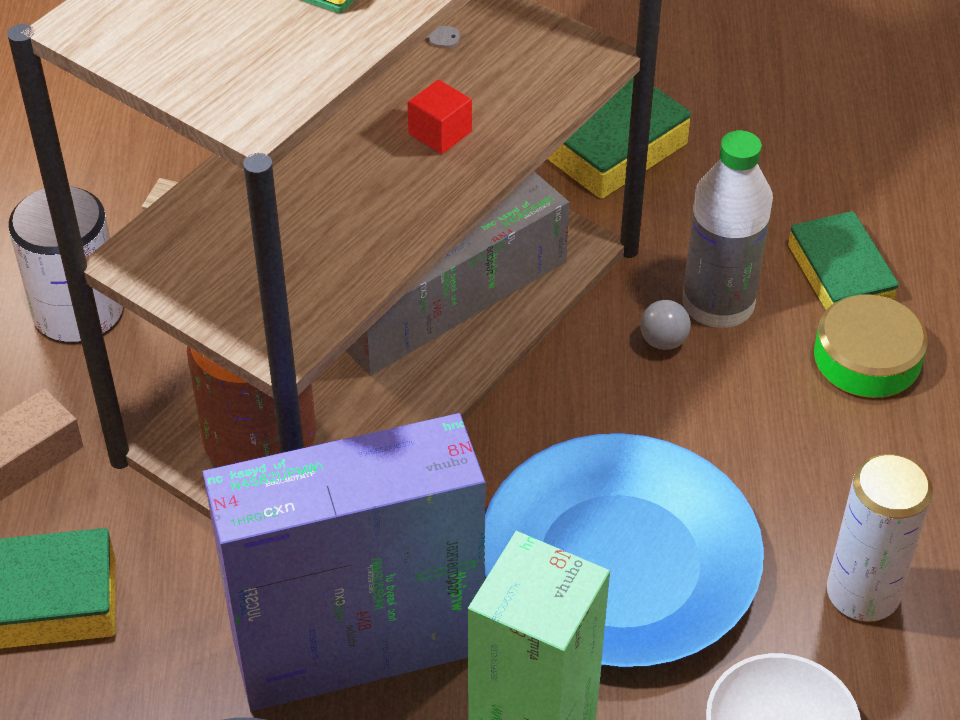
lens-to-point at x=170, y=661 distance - 1.33 metres
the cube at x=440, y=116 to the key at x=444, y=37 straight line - 0.12 metres
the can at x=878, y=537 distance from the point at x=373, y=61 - 0.47 metres
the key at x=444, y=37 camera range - 1.43 metres
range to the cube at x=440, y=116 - 1.33 metres
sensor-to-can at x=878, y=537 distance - 1.27 metres
